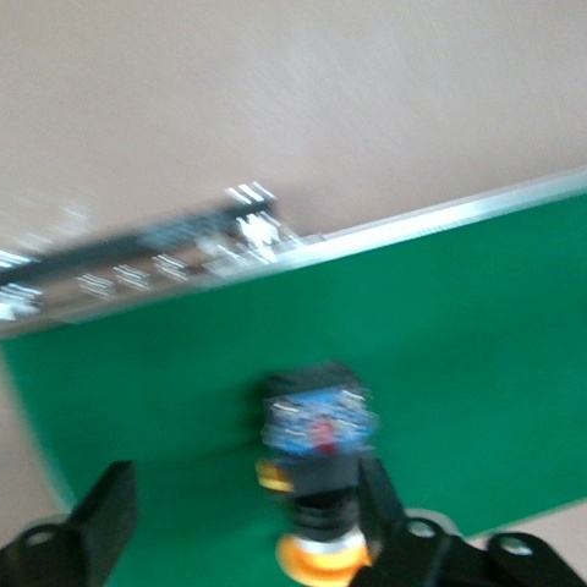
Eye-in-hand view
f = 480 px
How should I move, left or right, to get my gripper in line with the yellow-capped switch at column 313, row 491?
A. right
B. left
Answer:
A
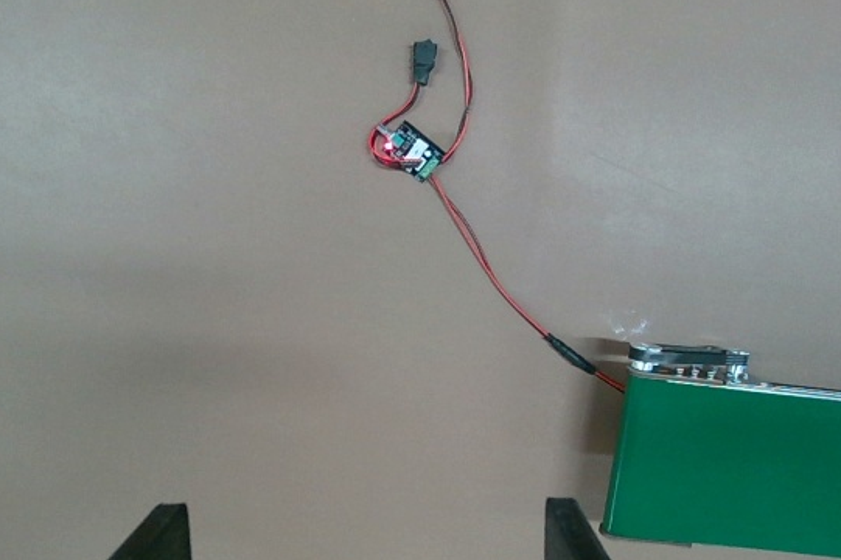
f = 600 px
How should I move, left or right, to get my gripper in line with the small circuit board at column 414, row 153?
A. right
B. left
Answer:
A
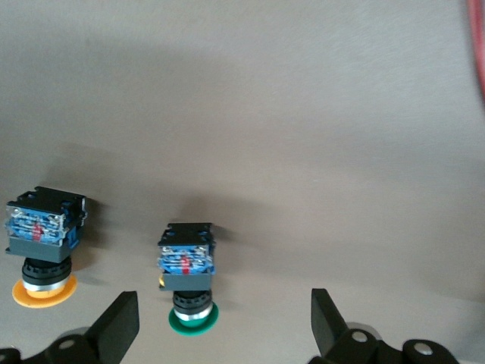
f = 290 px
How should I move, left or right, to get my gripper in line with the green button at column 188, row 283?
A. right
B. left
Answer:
B
